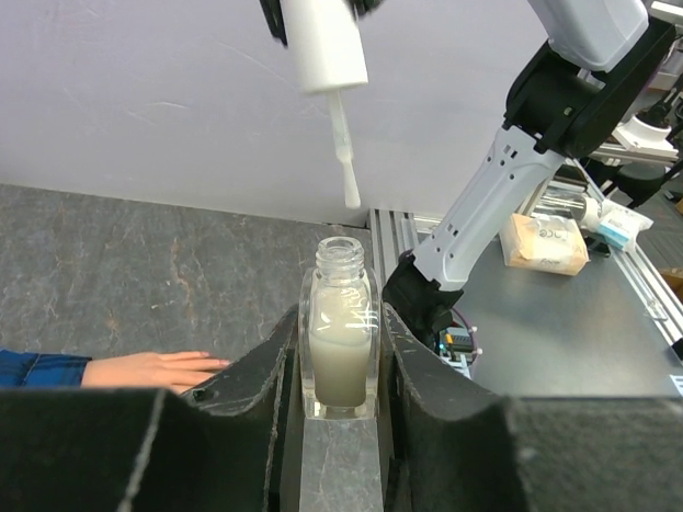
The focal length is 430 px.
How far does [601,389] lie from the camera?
24.55 inches

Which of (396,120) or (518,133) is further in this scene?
(396,120)

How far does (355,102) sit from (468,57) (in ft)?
0.616

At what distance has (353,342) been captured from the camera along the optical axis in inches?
4.08

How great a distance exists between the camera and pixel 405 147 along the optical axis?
0.766 meters

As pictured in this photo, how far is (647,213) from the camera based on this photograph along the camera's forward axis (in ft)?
8.444

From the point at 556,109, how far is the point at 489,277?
41.1 cm

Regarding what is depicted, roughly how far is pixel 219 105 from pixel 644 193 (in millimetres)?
1696

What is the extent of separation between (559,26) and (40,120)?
783mm

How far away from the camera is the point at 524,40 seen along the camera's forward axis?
25.28 inches

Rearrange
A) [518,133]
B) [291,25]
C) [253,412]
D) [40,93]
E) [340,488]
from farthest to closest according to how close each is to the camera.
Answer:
[40,93], [340,488], [518,133], [291,25], [253,412]

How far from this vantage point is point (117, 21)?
0.621m

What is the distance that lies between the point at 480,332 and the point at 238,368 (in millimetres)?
633

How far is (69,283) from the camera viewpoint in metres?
0.621

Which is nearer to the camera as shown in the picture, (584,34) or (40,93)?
(584,34)

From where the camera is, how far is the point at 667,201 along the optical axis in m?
2.725

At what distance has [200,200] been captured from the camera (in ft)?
2.716

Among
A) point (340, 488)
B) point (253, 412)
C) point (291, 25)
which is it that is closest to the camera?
point (253, 412)

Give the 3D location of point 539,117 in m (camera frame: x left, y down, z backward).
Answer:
(-0.192, -0.134, -0.412)

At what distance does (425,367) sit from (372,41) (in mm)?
650

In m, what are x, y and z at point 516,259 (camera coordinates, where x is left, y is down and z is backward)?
(-0.318, 0.006, -0.773)

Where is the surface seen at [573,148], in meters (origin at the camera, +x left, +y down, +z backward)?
(-0.221, -0.102, -0.402)
